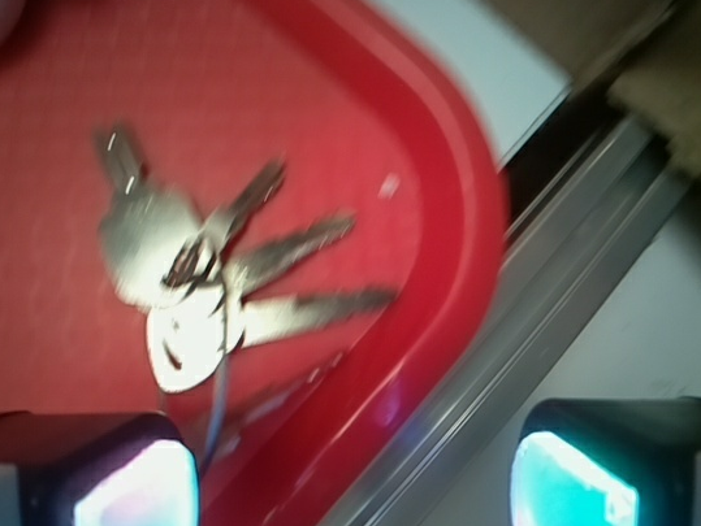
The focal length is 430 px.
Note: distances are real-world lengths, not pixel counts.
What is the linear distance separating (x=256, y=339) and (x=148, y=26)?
0.092 m

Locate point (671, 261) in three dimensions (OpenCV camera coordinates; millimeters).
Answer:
(114, -1, 148)

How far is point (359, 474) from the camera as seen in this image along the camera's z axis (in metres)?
0.091

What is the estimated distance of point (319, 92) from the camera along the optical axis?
120 mm

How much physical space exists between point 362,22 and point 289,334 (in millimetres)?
80

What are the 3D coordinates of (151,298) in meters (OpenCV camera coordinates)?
(-0.047, 0.008, 0.100)

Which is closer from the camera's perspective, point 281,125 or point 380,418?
point 380,418

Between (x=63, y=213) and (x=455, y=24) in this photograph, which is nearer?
(x=63, y=213)

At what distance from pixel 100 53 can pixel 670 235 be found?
7.54 inches

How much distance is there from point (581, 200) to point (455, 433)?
0.074 metres

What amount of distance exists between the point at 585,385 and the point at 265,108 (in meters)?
0.129

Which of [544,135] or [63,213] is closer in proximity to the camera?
[63,213]

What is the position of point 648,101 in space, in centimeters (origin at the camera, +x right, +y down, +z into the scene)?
(8.7, -4.7, 12.2)

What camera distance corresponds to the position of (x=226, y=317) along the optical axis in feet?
0.332

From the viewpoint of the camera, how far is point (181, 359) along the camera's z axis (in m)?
0.099

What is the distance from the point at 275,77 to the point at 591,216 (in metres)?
0.097

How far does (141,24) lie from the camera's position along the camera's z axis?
116 millimetres

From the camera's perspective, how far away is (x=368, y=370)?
10.0 cm

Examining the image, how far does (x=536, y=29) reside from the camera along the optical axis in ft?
0.433

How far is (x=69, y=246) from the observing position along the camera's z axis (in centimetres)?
10.3

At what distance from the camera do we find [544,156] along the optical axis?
130mm
